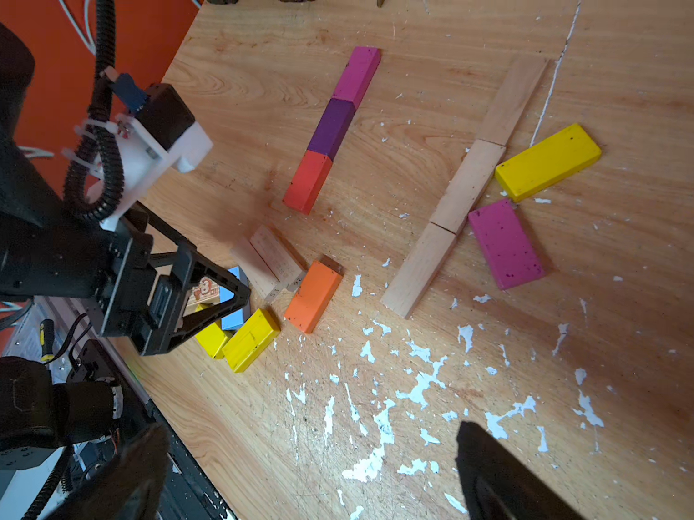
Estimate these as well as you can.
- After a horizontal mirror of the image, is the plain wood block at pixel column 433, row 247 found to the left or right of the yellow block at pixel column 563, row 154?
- Right.
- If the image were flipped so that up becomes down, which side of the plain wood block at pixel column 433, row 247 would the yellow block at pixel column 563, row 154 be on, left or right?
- Right.
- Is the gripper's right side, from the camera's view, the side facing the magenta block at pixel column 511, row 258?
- Yes.
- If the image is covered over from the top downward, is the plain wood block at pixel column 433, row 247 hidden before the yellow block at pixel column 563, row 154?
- No.
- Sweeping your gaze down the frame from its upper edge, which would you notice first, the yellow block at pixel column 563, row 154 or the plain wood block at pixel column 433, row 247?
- The yellow block.
